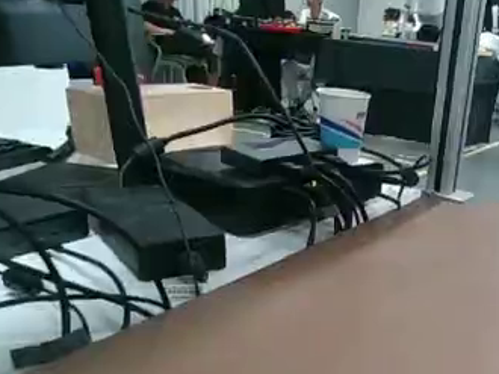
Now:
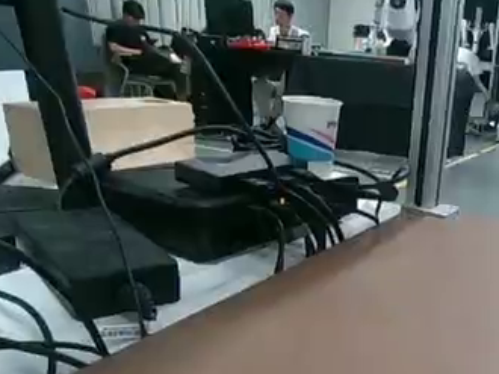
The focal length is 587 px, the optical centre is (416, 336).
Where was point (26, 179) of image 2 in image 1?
[84, 158]
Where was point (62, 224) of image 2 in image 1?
[125, 199]
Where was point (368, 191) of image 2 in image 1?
[391, 177]
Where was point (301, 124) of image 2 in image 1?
[333, 115]
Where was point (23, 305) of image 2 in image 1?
[100, 265]
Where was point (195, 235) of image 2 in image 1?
[239, 211]
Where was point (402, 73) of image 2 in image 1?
[430, 60]
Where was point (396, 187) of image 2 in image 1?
[418, 173]
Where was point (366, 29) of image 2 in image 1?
[397, 13]
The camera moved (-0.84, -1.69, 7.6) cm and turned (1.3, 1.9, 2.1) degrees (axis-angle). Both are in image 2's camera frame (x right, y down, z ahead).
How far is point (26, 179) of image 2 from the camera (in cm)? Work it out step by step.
Match in image 1: (84, 158)
Lens distortion: small
Corrected for the turn = (84, 158) rotated by (-1.3, -1.9, -2.1) degrees = (54, 182)
Disparity in x = 54 - 26 = 28 px
Pixels from centre = 54 - 416 = -362 px
Depth = (focal length × move right - pixels from centre × move ahead) / disparity = (587 × (-0.84) - (-362) × 7.6) / 28 = (-493.08 - (-2751.2)) / 28 = 2258.12 / 28 = 80.6 cm
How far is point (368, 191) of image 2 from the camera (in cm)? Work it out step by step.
Match in image 1: (391, 177)
Lens distortion: small
Corrected for the turn = (391, 177) rotated by (-1.3, -1.9, -2.1) degrees = (366, 192)
Disparity in x = 366 - 368 = -2 px, too small to triangulate
Estimated depth ≈ 72.9 cm
